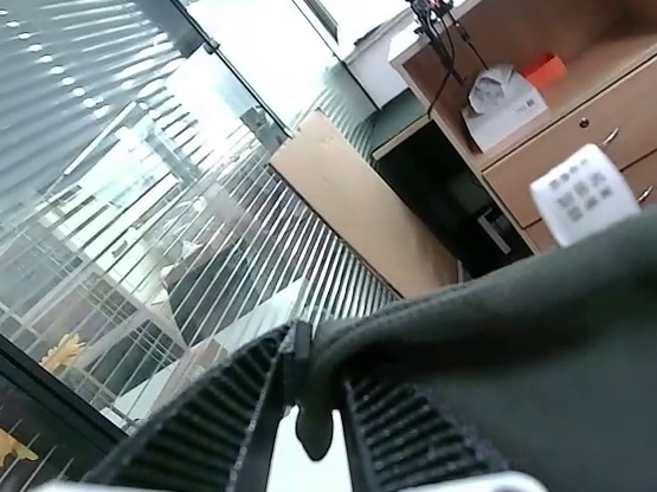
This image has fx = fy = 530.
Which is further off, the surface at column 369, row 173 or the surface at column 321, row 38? surface at column 321, row 38
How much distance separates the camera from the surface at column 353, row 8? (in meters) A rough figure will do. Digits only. 2.7
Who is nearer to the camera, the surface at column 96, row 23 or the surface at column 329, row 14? surface at column 96, row 23
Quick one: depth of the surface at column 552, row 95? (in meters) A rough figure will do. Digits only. 1.7
